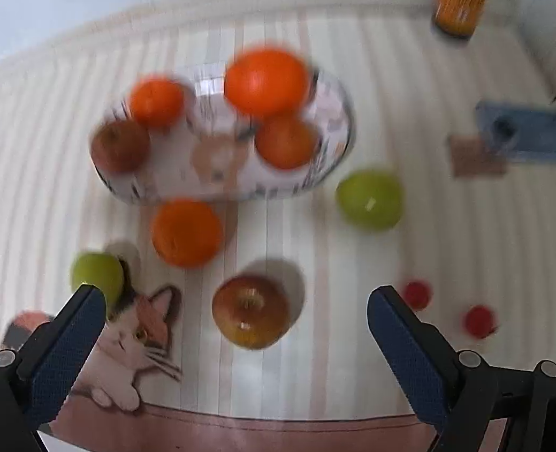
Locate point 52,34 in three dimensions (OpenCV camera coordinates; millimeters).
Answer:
(-352, -301, 369)

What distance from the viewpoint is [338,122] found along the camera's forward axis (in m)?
0.32

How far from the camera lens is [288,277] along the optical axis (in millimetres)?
306

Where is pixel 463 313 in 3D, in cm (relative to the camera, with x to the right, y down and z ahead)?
(18.2, 8.7, 27.9)

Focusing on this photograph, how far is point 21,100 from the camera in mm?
411

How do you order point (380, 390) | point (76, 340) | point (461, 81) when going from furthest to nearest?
point (461, 81) > point (380, 390) > point (76, 340)

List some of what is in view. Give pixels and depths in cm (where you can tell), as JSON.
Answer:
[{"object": "striped table", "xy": [291, 378], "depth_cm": 28.2}, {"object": "reddish apple", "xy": [120, 146], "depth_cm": 28.5}, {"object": "glass bowl", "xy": [332, 148]}, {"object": "red apple", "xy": [251, 311], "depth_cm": 24.7}]

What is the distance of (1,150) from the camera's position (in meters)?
0.39

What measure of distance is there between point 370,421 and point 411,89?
353 millimetres

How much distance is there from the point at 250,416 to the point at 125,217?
246 millimetres

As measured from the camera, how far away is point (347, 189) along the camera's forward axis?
28.3cm

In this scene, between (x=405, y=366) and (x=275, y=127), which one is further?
(x=275, y=127)

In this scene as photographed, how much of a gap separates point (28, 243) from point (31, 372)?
389mm

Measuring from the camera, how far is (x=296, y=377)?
0.28m

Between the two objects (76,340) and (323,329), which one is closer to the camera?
(76,340)

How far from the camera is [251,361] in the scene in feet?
0.95

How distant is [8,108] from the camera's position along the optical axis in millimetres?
411

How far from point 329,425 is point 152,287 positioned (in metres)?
0.22
